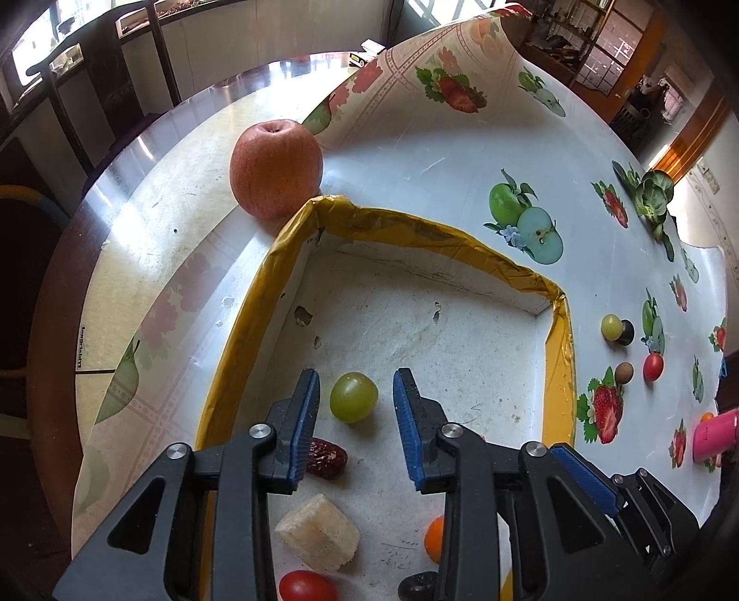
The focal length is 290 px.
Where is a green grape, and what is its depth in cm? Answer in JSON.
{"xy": [352, 393], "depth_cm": 13.9}
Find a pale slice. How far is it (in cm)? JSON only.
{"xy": [317, 530], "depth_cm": 9.9}
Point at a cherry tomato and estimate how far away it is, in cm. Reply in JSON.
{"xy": [434, 535], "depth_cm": 11.1}
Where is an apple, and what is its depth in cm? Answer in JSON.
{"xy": [275, 169], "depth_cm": 16.1}
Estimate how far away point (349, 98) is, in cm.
21.8
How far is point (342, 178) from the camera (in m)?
0.222
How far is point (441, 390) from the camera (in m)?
0.164
